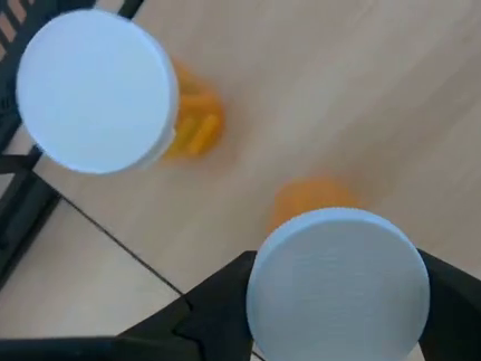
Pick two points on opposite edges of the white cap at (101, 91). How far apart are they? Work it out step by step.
Physical span ≈ 4.4 cm
Endpoints: (16, 91), (178, 91)
Span in the image = 178 − 16 = 162 px
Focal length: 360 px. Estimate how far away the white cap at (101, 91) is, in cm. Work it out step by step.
Distance from the camera = focal length × physical span / span in the image = 360 × 4.4 / 162 = 9.8 cm
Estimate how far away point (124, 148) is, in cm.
9.7
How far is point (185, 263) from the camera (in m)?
0.176
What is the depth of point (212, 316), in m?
0.067
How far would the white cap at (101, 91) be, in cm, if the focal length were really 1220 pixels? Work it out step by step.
Distance from the camera = focal length × physical span / span in the image = 1220 × 4.4 / 162 = 33.1 cm
